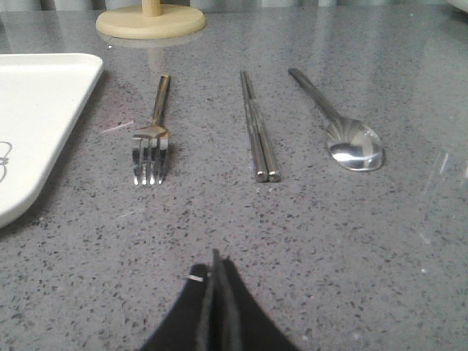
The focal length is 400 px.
Measure the sideways offset of the white plate located at 18,104 from the jaws. Roughly is fine.
left 16 centimetres

Is the fork located at 149,139 on the gripper's line, within 2 centimetres? (Y/N)
N

Given the gripper's current pointing direction, how far ahead of the fingertips is the white plate located at 18,104? Roughly is fine.
24 centimetres

